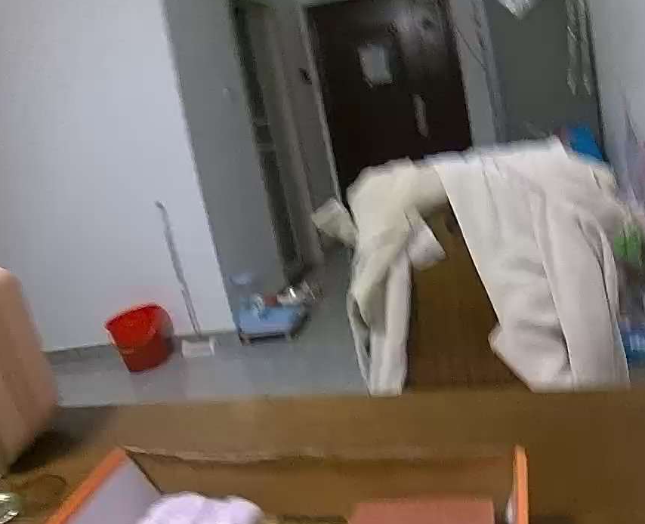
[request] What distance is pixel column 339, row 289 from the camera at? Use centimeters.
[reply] From the viewpoint of this photo, pixel column 339, row 289 is 361.9 cm away.
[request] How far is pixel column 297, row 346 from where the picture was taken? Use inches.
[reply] The range from the camera to pixel column 297, row 346 is 111.3 in.
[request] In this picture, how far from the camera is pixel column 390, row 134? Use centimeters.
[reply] The range from the camera to pixel column 390, row 134 is 466.3 cm.
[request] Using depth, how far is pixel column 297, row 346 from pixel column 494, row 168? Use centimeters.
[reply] Pixel column 297, row 346 and pixel column 494, row 168 are 196.3 cm apart.
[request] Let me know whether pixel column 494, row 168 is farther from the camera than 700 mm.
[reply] Yes
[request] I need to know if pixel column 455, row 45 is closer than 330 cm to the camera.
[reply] No
